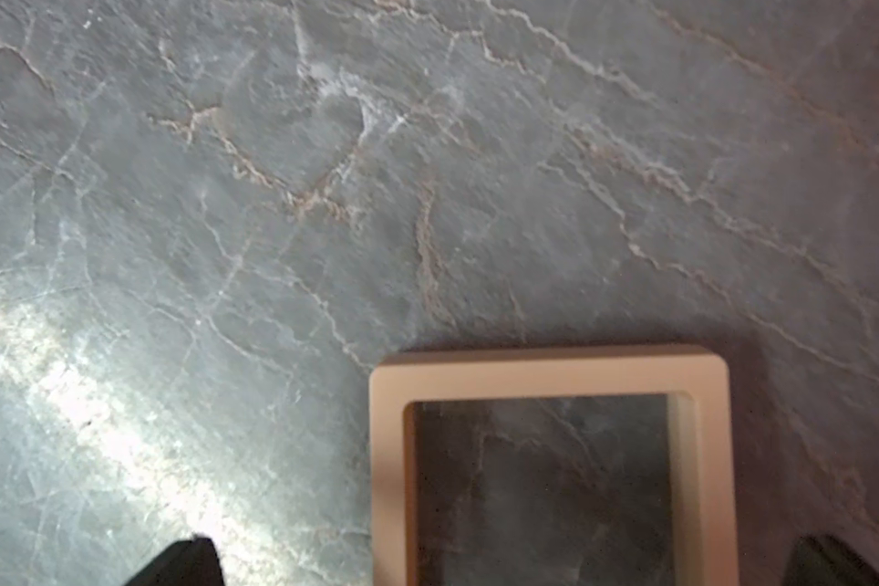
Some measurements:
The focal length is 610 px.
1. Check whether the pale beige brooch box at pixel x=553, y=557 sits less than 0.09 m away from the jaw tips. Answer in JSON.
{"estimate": true}
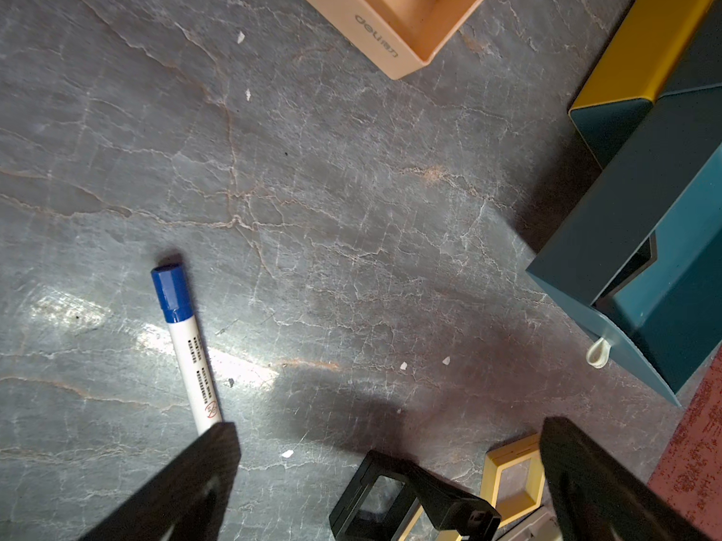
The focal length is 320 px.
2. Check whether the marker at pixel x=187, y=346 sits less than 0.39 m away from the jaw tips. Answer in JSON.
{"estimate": true}
